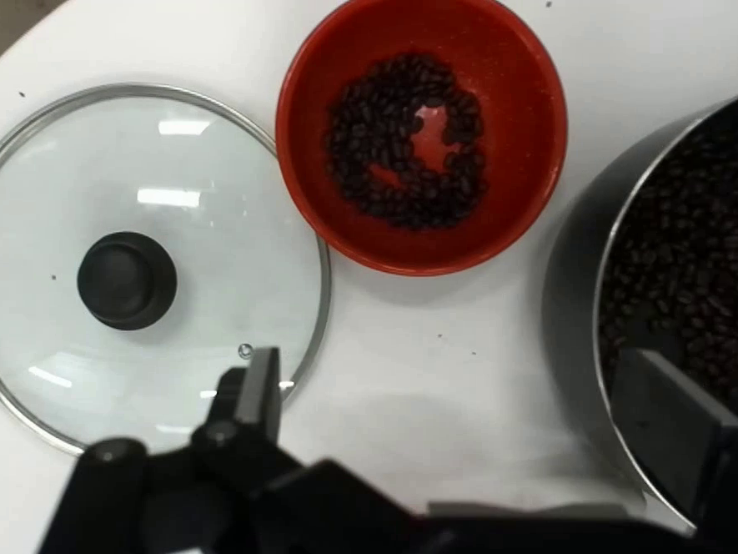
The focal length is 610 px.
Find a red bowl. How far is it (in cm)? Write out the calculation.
Location: (468, 32)
Opposite edges: (276, 137), (565, 137)
Span in pixels = 565 - 276 = 289 px
Real span ~ 15.8 cm
Depth = focal length * real span / span in pixels = 610 * 15.8 / 289 = 33.3 cm
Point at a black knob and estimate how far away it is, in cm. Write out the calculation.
Location: (127, 274)
Opposite edges: (86, 253), (168, 308)
Span in pixels = sqrt((168 - 86)**2 + (308 - 253)**2) = 99 px
Real span ~ 5.5 cm
Depth = focal length * real span / span in pixels = 610 * 5.5 / 99 = 33.9 cm
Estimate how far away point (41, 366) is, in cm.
40.4
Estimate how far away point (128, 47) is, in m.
0.391
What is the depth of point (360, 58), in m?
0.371
